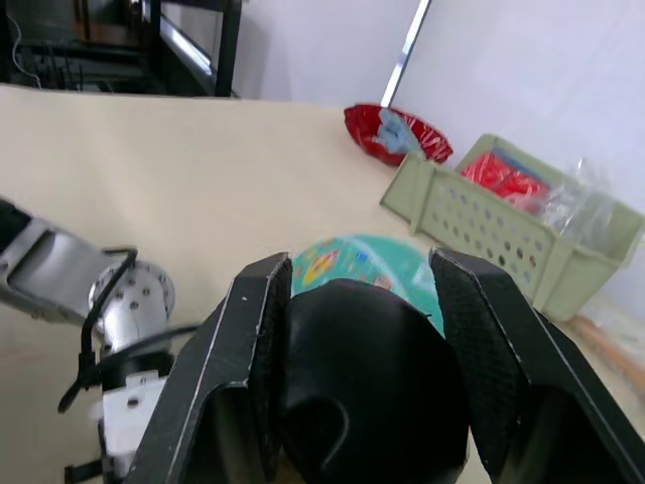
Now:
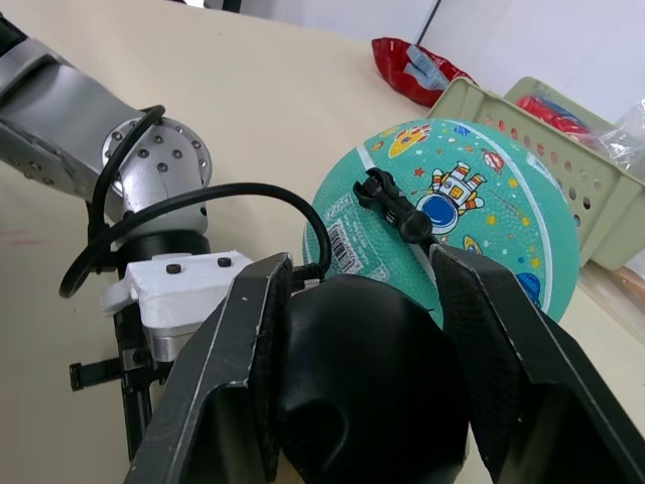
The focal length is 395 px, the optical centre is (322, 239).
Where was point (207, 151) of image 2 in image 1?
[171, 283]
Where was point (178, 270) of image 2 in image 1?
[136, 402]
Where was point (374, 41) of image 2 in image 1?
[346, 111]
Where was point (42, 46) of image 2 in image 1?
[43, 223]
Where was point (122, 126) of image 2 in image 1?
[103, 274]
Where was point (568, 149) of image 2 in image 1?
[511, 215]
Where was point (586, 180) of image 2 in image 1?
[529, 242]
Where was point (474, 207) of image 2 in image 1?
hidden
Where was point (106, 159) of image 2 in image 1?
[91, 304]
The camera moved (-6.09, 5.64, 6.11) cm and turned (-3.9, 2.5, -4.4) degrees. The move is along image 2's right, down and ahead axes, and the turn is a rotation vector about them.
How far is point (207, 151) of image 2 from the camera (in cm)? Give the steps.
Match in image 1: (171, 283)
Lens distortion: small
With the camera's turn undone = (171, 283) rotated by (3.9, -2.5, 4.4) degrees = (150, 244)
Disparity in y = 244 - 151 = 93 px
Pixels from centre = 244 - 239 = 5 px
Depth = (focal length × move down - pixels from centre × move ahead) / disparity = (395 × 5.64 - 5 × 6.11) / 93 = (2227.8 - 30.55) / 93 = 2197.25 / 93 = 23.6 cm
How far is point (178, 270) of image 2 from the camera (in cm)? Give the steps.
Match in image 1: (136, 402)
Lens distortion: small
With the camera's turn undone = (136, 402) rotated by (3.9, -2.5, 4.4) degrees = (108, 359)
Disparity in y = 359 - 270 = 89 px
Pixels from centre = 359 - 239 = 120 px
Depth = (focal length × move down - pixels from centre × move ahead) / disparity = (395 × 5.64 - 120 × 6.11) / 89 = (2227.8 - 733.2) / 89 = 1494.6 / 89 = 16.8 cm
